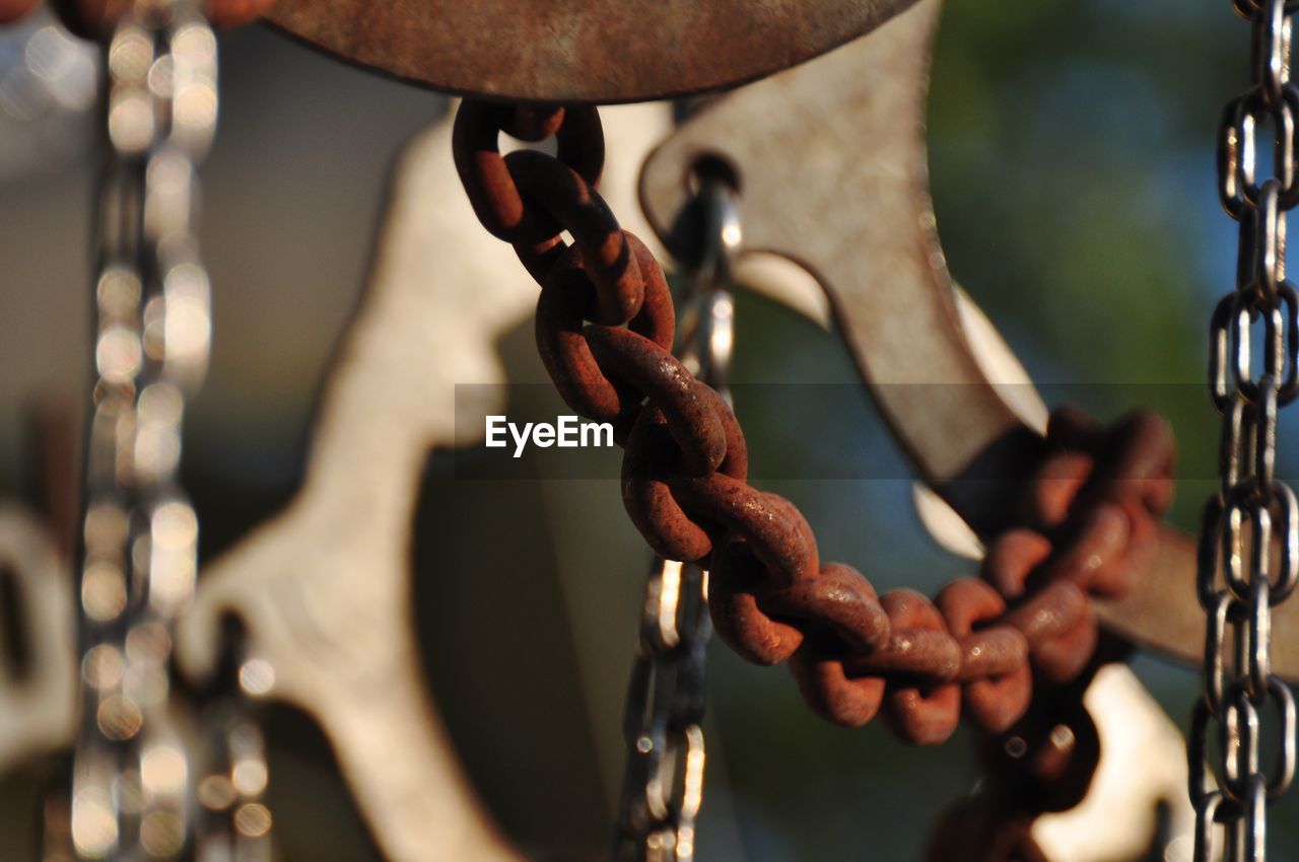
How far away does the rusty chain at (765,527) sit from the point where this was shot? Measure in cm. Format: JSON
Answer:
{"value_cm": 57.1}
